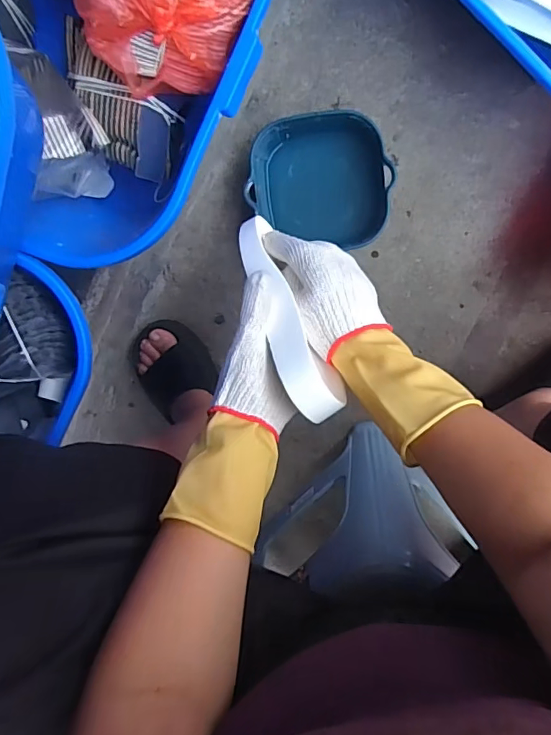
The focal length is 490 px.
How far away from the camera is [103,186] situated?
649 millimetres

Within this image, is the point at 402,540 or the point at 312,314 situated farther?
the point at 402,540

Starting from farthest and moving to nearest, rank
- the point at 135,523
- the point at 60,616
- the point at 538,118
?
the point at 538,118 > the point at 135,523 > the point at 60,616

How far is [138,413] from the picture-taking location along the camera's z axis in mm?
823

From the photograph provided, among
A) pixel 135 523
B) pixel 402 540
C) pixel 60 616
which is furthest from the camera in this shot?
pixel 402 540

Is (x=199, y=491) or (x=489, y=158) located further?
(x=489, y=158)

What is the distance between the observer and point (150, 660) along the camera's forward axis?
0.337 m

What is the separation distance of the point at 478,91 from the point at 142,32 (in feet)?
1.541

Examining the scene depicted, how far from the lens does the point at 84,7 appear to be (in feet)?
1.614

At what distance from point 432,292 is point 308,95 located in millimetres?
351

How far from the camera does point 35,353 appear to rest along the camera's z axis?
57.7 cm

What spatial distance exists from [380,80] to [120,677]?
2.490ft

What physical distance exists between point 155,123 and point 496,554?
563 millimetres

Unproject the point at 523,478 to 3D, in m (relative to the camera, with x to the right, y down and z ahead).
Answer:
(0.162, 0.071, 0.319)

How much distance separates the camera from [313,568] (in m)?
0.563

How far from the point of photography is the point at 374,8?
67.0 centimetres

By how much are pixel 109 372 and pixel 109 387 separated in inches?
0.99

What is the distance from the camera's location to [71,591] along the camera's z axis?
37.5 centimetres

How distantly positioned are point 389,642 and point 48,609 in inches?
9.27

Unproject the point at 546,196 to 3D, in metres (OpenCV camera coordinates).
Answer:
(0.400, -0.252, 0.691)

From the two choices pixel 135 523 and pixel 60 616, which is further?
pixel 135 523

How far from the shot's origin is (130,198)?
67.1cm

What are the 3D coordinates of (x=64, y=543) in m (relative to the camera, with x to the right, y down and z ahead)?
(-0.159, 0.132, 0.390)
